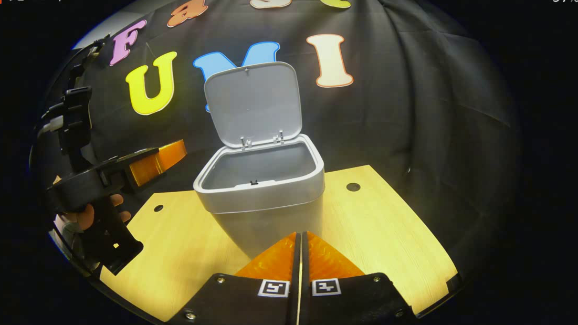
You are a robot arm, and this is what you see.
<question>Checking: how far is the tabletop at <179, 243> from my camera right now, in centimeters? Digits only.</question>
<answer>39.0</answer>
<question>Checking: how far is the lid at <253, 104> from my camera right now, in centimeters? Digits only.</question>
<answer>32.8</answer>
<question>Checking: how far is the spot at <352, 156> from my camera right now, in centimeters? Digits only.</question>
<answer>73.8</answer>
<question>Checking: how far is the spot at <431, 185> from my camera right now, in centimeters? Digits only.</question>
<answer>57.1</answer>
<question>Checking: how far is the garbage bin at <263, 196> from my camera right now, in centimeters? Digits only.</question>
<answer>21.0</answer>
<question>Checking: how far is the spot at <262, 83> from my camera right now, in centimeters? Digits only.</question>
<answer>30.5</answer>
